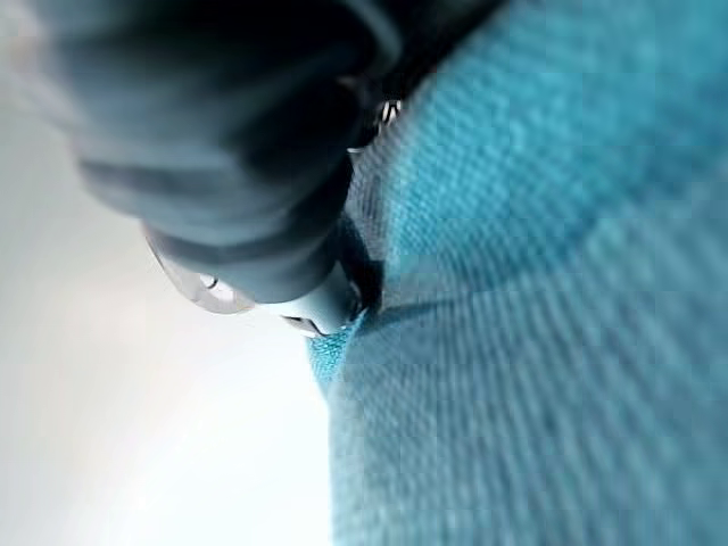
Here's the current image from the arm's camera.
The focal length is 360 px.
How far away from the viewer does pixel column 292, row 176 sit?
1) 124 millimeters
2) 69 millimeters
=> 2
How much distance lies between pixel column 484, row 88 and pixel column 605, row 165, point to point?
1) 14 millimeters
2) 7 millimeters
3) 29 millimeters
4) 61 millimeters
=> 3
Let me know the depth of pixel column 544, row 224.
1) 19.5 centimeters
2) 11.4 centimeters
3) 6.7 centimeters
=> 3
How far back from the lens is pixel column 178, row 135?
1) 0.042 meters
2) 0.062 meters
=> 2
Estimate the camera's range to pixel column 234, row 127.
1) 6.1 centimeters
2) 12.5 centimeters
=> 1
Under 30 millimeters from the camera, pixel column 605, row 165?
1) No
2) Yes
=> 1
